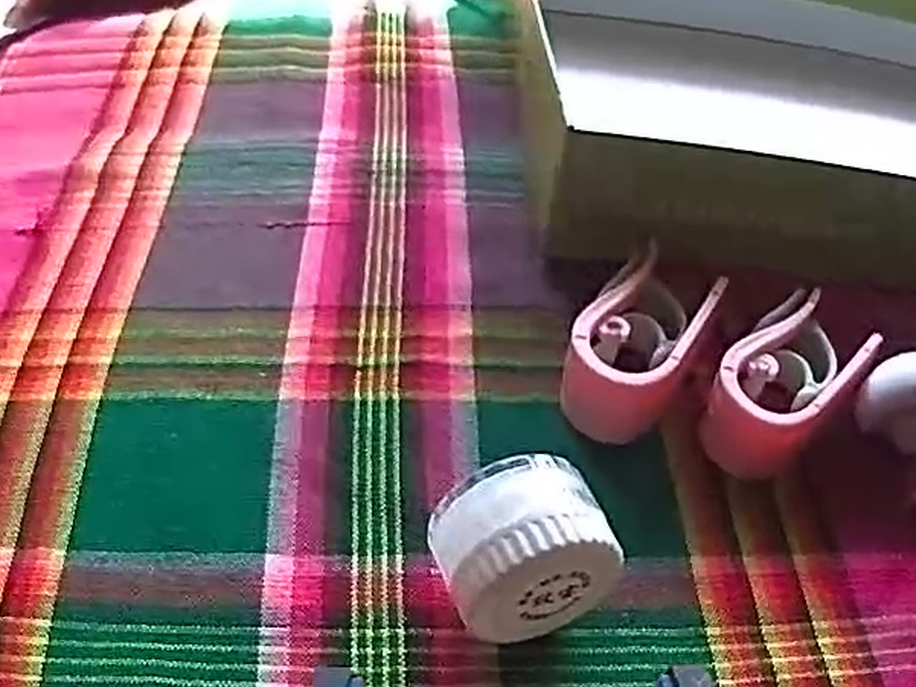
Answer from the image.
Look at the small white ribbed-lid jar: is the small grey mushroom-shaped knob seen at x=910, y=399 to its left or its right in the photo? Format: JSON

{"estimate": "right"}

Is the 40 mm finger gap too small to fit the small white ribbed-lid jar? Format: JSON

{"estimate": false}

The small grey mushroom-shaped knob remains still. In the picture, must the small white ribbed-lid jar travel down or up to get to it? Format: JSON

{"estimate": "up"}

